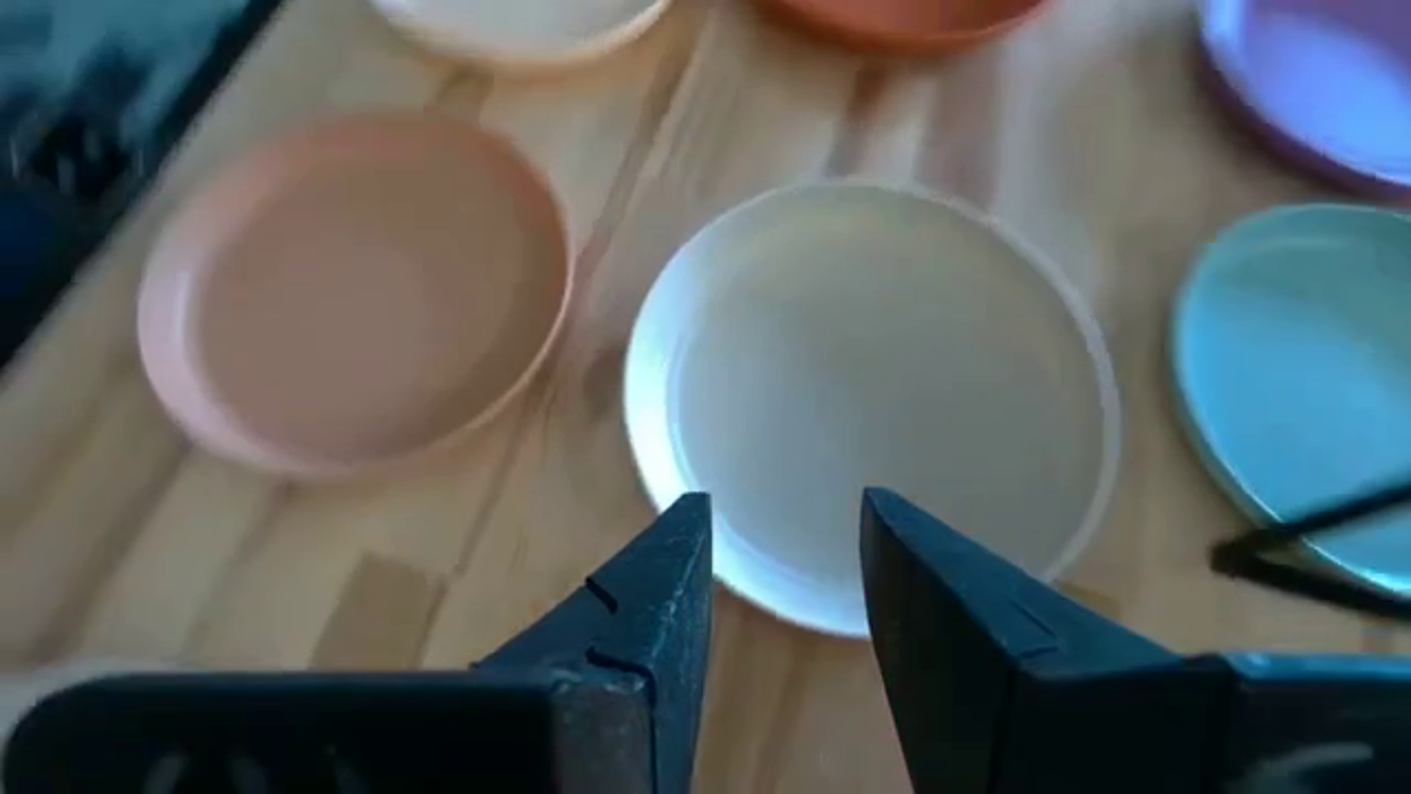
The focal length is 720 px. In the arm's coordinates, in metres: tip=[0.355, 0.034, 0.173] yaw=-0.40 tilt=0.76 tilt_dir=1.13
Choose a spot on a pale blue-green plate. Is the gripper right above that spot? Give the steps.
Pale blue-green plate: at (1290, 320)
Where the gripper would land: (727, 629)
Offset right in the picture ≈ 0.272 m
Offset up in the picture ≈ 0.142 m
Picture right, in the arm's axes = (cos(yaw), sin(yaw)) = (cos(-0.40), sin(-0.40)) = (0.921, -0.389)
Picture up, in the arm's axes = (-sin(yaw), cos(yaw)) = (0.389, 0.921)
Move = offset right × picture right + offset up × picture up = 0.272 × (0.921, -0.389) + 0.142 × (0.389, 0.921) = (0.306, 0.025) m
Goal = tip + move = (0.355, 0.034) + (0.306, 0.025) = (0.661, 0.059) m
Length of the move = √(0.306² + 0.025²) = 0.307 m
Lined up (within 0.02 m)? 0.307 ≥ 0.02, so no
